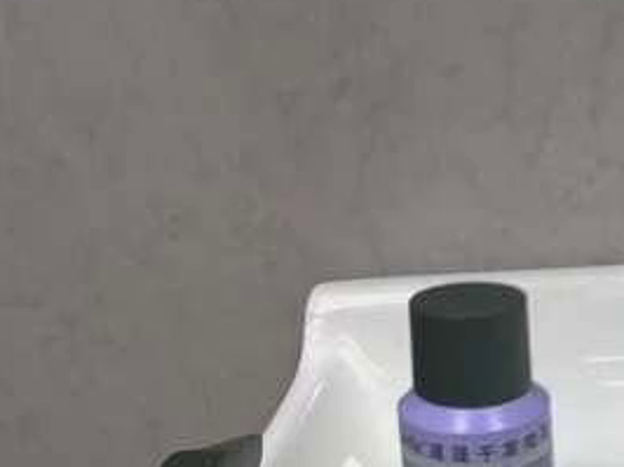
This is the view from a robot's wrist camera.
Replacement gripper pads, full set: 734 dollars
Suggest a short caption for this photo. Capped bottle beside a glossy container
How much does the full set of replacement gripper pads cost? The full set of replacement gripper pads costs 734 dollars.
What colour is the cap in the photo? Black or very dark grey
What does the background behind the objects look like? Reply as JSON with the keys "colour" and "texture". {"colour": "grey", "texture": "mottled"}
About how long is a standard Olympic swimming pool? 50 metres
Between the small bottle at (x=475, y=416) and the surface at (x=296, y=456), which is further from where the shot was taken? The surface at (x=296, y=456) is the more distant one.
